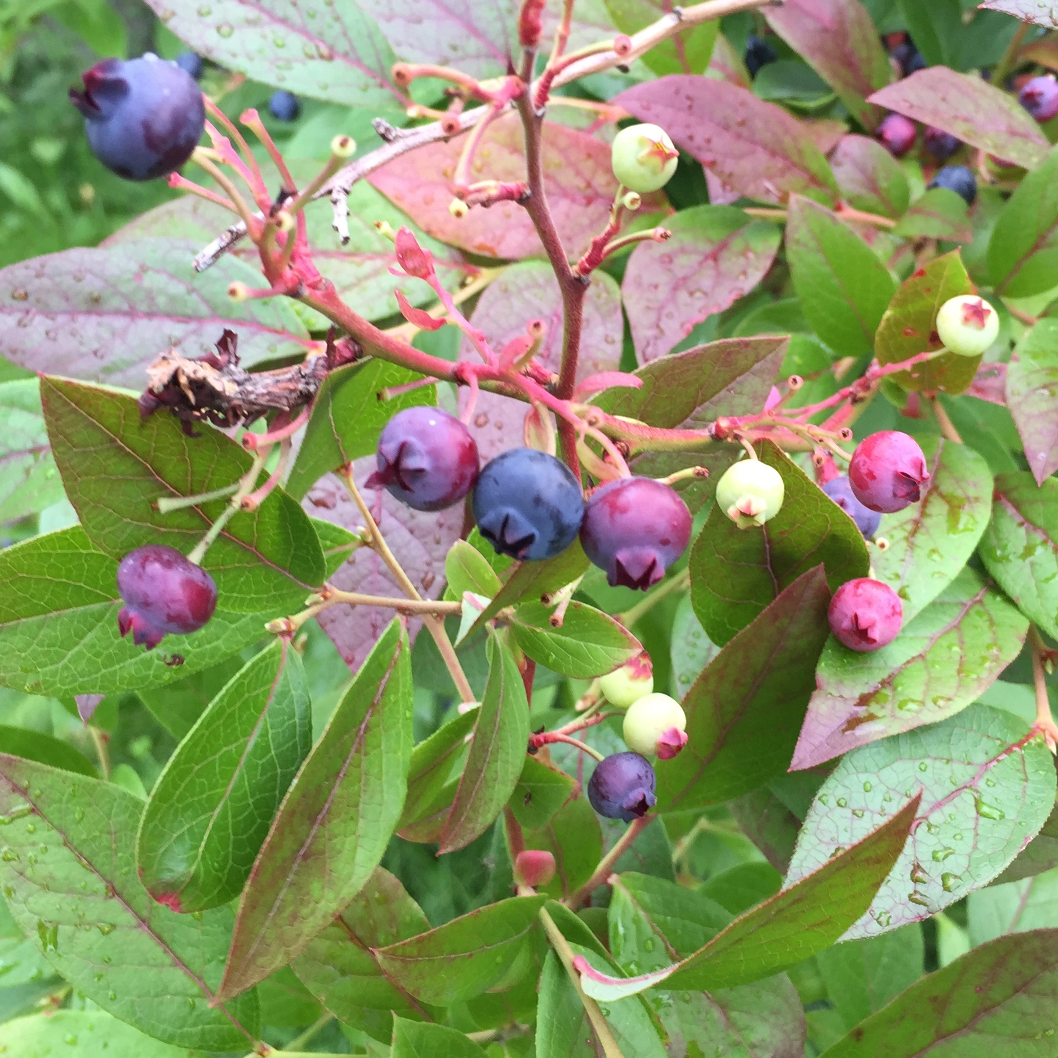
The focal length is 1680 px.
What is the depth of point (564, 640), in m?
0.20
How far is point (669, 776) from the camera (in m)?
0.23
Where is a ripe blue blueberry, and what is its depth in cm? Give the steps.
Location: (139, 114)
Edges: (83, 74), (189, 153)
Size in pixels = √((189 - 83)² + (153 - 74)²) = 132 px
True size ≈ 1.5 cm
Distance from the camera = focal length × true size / size in pixels = 1680 × 1.5 / 132 = 19.1 cm
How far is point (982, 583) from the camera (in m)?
0.24
